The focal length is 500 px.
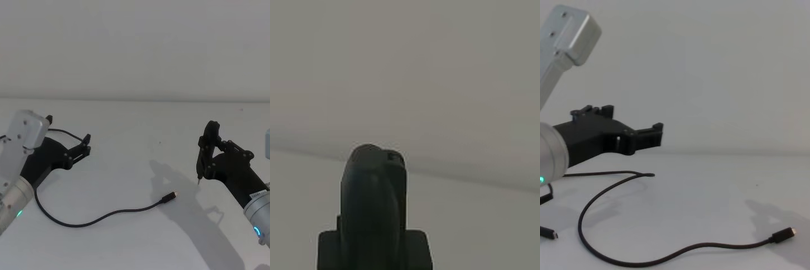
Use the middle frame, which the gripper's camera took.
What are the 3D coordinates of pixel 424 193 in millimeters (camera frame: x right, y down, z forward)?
(20, 63, 535)

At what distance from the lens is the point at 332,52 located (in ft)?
1.870

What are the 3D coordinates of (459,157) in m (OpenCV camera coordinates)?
(0.063, 0.026, 0.593)

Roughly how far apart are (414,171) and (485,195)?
0.103 metres

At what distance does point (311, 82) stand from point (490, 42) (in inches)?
8.38

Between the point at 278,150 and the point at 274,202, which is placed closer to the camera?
the point at 274,202

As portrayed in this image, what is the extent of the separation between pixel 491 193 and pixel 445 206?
6.3 cm

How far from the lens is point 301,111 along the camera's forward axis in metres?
0.610

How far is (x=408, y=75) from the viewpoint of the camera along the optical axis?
56.2 cm

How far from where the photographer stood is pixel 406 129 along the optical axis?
0.591 meters

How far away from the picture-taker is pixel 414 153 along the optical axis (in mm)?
602

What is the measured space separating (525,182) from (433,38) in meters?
0.197

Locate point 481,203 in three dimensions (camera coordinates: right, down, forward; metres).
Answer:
(0.078, 0.072, 0.527)

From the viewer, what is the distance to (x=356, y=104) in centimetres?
59.1

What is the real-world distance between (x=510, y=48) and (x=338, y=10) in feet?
0.620

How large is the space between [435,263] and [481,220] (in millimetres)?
92

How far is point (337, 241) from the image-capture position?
16.1 centimetres

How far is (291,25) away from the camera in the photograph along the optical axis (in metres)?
0.566

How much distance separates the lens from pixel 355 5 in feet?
1.776
